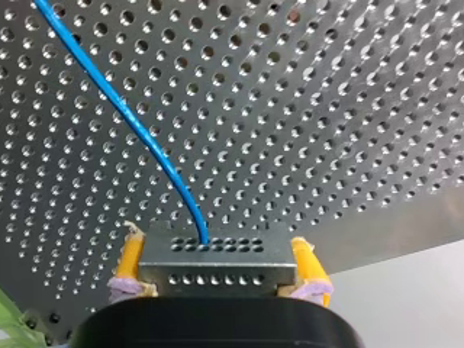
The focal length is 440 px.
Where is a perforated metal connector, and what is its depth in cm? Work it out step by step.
Location: (238, 266)
Endpoints: (141, 260), (293, 260)
Size in pixels = 293 - 141 = 152 px
Physical size: about 4.0 cm
Distance from the camera = focal length * physical size / size in pixels = 440 * 4.0 / 152 = 11.6 cm
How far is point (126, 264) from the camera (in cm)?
11.8
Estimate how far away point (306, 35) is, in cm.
29.2
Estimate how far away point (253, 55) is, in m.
0.300
